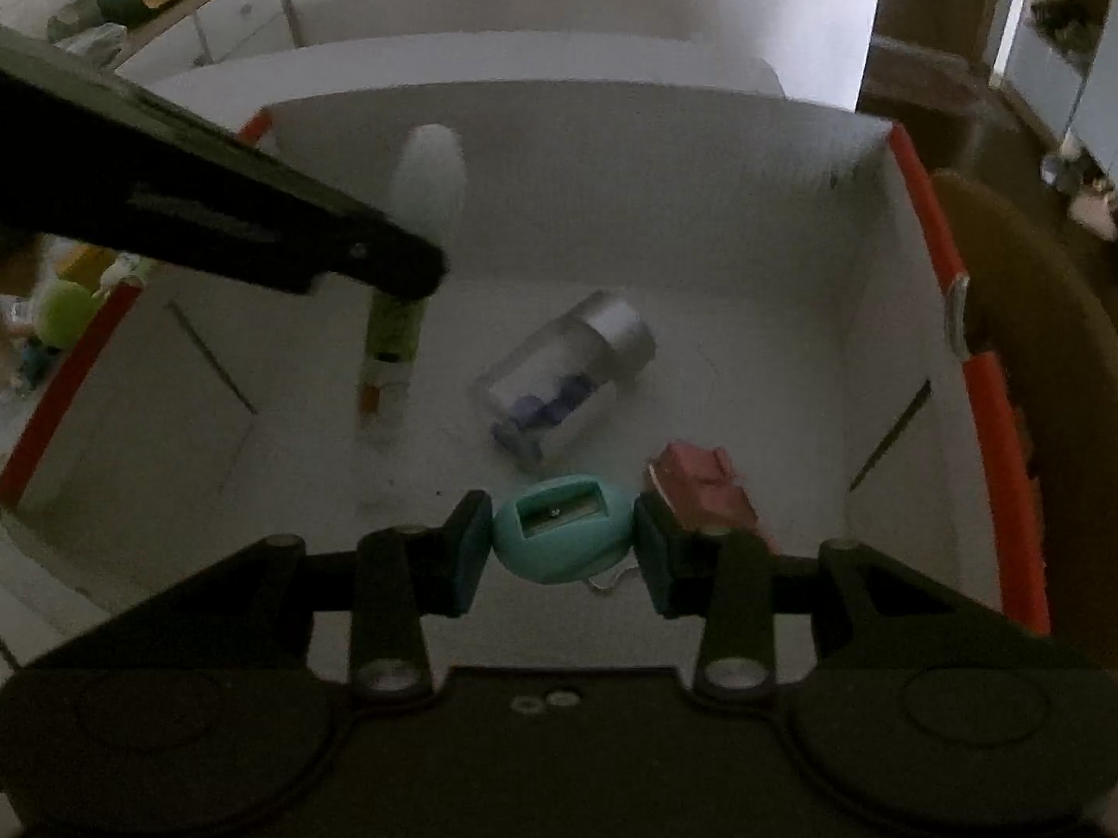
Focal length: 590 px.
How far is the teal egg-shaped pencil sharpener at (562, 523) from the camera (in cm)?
13.2
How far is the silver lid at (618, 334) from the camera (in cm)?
23.2
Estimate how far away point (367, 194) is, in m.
0.262
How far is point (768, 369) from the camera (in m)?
0.247
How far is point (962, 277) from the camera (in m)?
0.136
